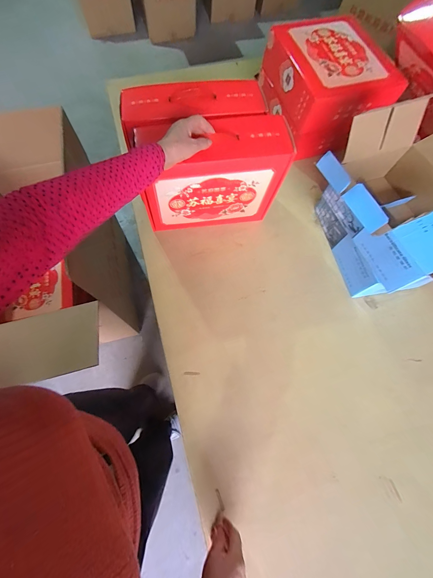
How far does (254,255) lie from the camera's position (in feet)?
2.488

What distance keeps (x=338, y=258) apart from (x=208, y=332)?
41.3cm

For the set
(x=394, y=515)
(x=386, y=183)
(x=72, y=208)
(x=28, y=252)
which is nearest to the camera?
(x=28, y=252)

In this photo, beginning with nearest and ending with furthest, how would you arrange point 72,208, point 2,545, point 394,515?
point 2,545 → point 72,208 → point 394,515

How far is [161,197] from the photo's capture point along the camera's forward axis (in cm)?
60.1

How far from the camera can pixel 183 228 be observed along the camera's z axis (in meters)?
0.759

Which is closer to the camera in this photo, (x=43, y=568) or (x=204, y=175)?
(x=43, y=568)

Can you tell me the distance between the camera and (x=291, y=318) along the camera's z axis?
0.702 m

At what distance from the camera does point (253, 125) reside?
55.2 centimetres

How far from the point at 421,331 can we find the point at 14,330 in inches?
42.84

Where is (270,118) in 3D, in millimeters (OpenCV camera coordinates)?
(116, -370, 548)

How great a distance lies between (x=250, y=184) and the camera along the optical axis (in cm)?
61.2

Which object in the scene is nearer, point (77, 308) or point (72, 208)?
point (72, 208)

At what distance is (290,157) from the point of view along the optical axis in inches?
21.93

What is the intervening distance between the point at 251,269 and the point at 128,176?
445 mm

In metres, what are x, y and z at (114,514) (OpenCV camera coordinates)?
(-0.103, 0.223, 0.275)

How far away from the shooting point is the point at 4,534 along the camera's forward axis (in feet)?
0.572

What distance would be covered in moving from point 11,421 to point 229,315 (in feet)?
1.728

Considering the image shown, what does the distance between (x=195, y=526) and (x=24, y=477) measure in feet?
3.817

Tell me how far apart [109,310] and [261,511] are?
75.6 centimetres

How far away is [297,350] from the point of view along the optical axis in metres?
0.677

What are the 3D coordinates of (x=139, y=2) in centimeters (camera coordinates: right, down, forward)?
(-58.5, -217.6, 176.3)

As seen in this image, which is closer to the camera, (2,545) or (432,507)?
(2,545)
